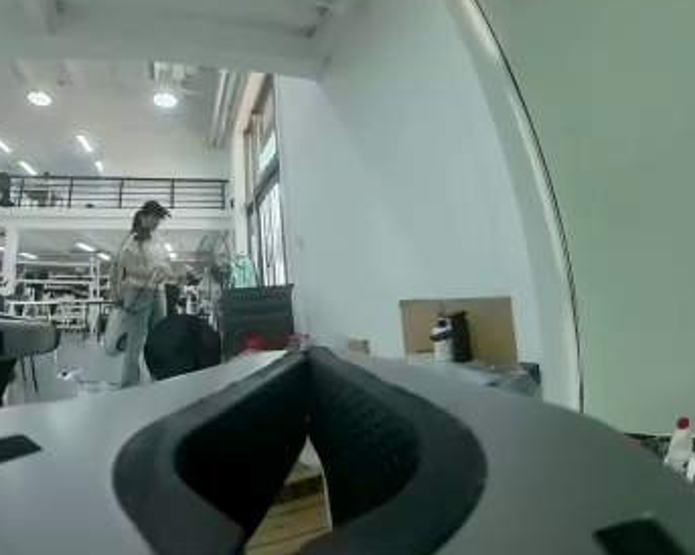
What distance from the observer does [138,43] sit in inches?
48.66

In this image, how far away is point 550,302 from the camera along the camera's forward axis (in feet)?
2.963

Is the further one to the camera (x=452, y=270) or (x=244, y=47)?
(x=244, y=47)

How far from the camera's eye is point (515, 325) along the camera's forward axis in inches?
37.62

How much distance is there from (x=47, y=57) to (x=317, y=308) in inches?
107.72

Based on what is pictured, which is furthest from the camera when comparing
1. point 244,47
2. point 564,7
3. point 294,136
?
point 294,136

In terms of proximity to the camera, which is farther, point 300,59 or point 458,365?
point 300,59

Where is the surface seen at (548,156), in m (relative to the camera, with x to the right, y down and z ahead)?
(0.693, -0.368, 0.898)

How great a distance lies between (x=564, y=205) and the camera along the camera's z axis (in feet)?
2.931

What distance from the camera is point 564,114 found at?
2.632 feet

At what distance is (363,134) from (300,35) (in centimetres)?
96.8

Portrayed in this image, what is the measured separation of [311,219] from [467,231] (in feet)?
5.188

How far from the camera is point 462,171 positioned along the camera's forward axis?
1062 mm

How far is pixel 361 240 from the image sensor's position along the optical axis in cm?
180.3

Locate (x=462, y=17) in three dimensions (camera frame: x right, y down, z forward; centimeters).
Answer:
(48.9, -96.9, 88.4)

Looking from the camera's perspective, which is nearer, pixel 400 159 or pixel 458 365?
pixel 458 365

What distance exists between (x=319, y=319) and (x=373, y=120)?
1.653 m

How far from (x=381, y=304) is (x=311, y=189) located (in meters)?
1.202

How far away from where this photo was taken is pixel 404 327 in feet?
4.990

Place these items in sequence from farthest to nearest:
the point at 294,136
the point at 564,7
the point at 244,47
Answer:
the point at 294,136 > the point at 244,47 > the point at 564,7

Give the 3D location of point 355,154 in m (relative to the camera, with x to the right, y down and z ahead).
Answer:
(0.058, -0.712, 1.695)

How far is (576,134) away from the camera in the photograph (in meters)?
0.789

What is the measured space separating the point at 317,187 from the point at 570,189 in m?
1.758
